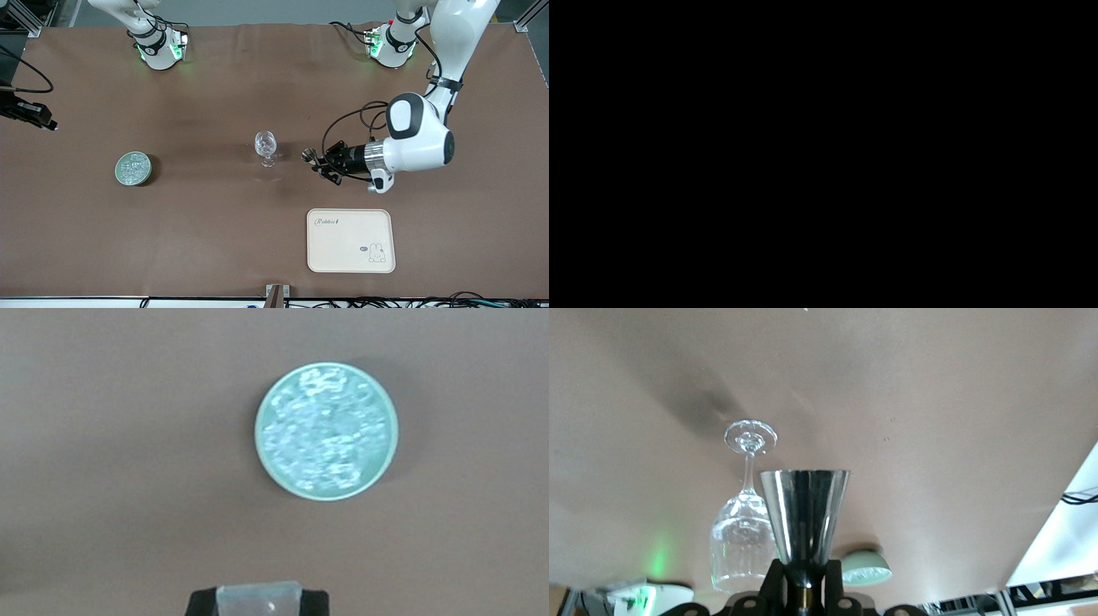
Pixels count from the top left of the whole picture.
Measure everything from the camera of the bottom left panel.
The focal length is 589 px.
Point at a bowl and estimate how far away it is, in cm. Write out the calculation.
Location: (325, 431)
Edges: (255, 432), (397, 432)
Apparent span = 397 − 255 = 142 px
True span ≈ 13.8 cm
Distance = focal length × true span ÷ apparent span = 589 × 13.8 ÷ 142 = 57.2 cm
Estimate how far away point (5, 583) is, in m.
0.647
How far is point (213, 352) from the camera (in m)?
0.607
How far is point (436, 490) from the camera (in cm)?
62.1
